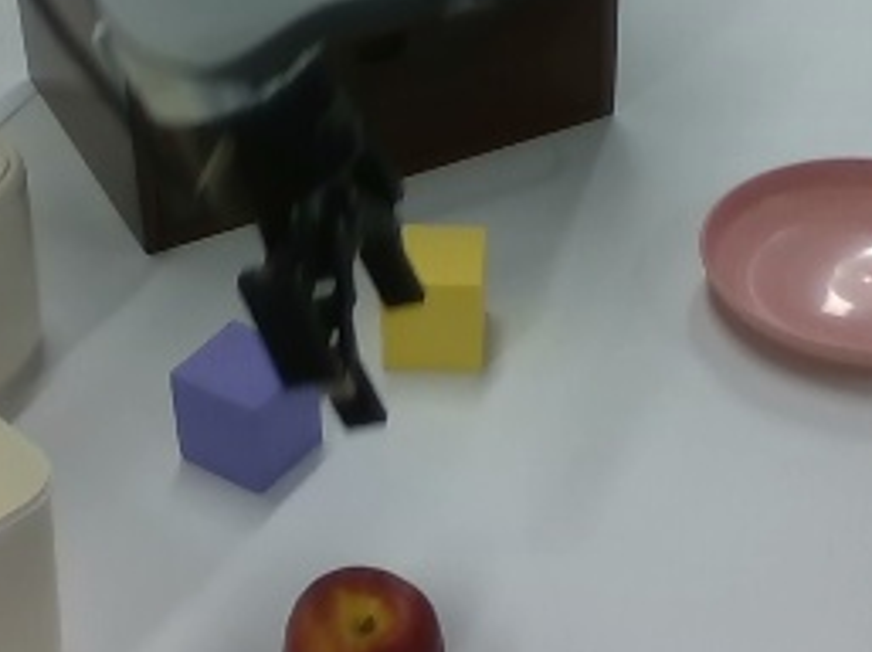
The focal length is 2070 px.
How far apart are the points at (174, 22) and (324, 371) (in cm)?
22.8
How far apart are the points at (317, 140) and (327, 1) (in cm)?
18.5
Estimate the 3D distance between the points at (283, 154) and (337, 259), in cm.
6.1
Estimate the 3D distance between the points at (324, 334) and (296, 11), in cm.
21.9
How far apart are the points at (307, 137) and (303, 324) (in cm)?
8.0
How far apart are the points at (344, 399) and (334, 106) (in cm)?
13.2
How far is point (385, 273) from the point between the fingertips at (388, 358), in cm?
4.7
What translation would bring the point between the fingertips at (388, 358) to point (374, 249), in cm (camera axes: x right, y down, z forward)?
-0.5, -5.0, 2.2
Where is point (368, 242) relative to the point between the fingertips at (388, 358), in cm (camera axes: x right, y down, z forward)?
-0.8, -5.3, 2.2
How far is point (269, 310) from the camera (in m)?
0.891
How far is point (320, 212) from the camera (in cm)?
92.4
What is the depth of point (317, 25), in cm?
72.5
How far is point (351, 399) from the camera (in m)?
0.923
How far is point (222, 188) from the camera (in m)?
0.908
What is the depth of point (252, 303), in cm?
89.2
